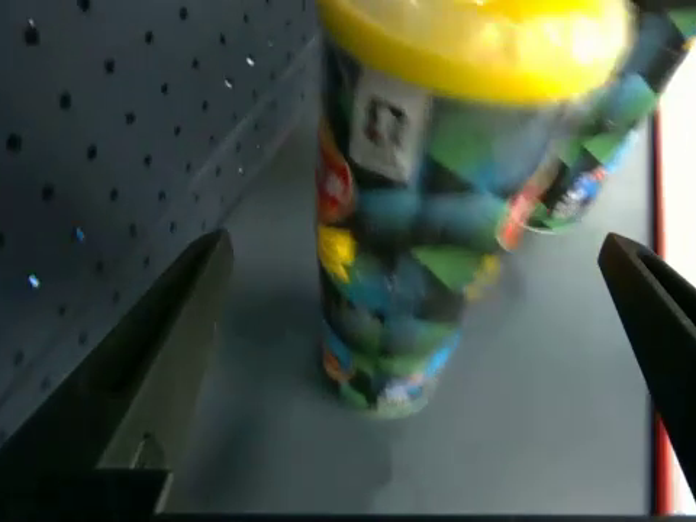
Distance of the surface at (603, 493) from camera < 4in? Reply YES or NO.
NO
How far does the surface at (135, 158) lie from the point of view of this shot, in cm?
22.6cm
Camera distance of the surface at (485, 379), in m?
0.257m
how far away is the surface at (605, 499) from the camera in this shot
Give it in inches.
8.6in
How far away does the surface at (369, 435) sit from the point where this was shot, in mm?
240mm
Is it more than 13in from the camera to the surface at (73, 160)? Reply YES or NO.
NO
